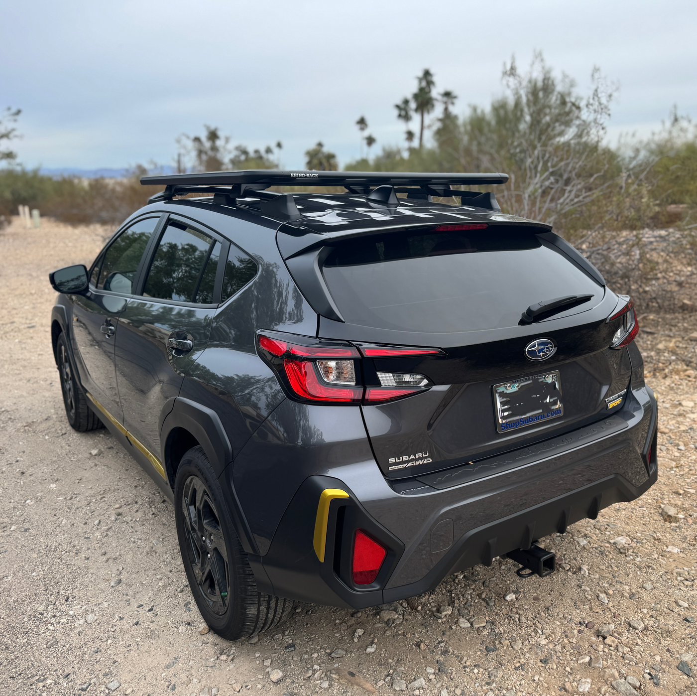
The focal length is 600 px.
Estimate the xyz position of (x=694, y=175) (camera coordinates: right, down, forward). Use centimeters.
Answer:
(518, -259, 899)

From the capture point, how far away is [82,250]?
65.3ft

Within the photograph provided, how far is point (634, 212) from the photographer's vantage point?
7027 mm

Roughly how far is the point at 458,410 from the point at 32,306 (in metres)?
10.4

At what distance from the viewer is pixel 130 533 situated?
338 centimetres

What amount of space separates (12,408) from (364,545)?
4651 mm

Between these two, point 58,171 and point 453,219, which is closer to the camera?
point 453,219

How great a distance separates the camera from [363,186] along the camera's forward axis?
3.29m

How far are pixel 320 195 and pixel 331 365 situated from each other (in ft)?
4.51

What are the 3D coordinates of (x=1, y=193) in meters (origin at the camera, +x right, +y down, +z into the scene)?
(-19.14, -8.53, 33.09)

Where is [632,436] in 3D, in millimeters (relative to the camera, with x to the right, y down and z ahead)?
(1137, 355, 2404)

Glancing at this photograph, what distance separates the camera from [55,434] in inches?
189

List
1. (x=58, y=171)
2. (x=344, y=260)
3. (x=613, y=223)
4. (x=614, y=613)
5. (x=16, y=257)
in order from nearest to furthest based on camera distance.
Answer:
1. (x=344, y=260)
2. (x=614, y=613)
3. (x=613, y=223)
4. (x=16, y=257)
5. (x=58, y=171)

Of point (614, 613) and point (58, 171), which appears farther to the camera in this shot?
point (58, 171)

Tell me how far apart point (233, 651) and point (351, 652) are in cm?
48

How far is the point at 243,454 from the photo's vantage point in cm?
207

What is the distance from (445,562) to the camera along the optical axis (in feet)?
6.45

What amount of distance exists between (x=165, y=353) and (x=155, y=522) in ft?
4.27

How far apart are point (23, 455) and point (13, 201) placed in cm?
3686

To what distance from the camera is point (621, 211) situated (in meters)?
7.01

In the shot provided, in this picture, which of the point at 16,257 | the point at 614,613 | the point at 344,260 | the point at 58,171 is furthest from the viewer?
the point at 58,171

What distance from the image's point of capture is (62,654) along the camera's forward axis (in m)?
2.48
